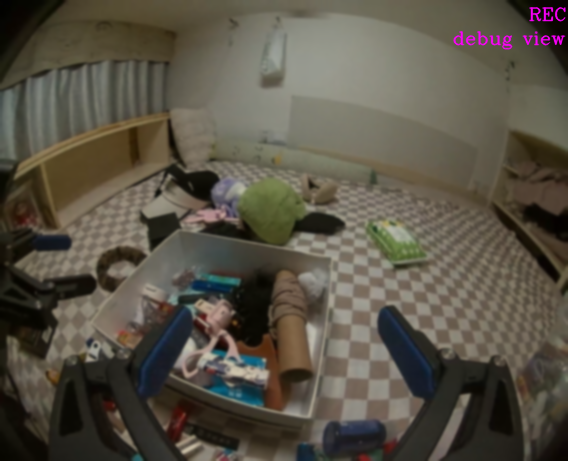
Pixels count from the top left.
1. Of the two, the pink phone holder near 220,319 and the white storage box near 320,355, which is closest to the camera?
white storage box
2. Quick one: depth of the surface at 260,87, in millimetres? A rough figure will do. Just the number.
1003
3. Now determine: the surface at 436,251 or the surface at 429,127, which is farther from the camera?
surface at 429,127
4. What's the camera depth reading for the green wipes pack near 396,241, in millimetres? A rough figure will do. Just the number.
540
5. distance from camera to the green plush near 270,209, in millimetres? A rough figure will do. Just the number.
523
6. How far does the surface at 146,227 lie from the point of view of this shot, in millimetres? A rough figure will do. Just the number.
587
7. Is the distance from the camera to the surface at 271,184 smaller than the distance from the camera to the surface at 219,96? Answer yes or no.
yes
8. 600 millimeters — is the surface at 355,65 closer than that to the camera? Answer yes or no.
no
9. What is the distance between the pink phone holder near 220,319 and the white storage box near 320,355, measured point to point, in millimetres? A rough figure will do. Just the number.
134
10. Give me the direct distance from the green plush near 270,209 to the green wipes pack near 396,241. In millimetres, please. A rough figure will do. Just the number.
345
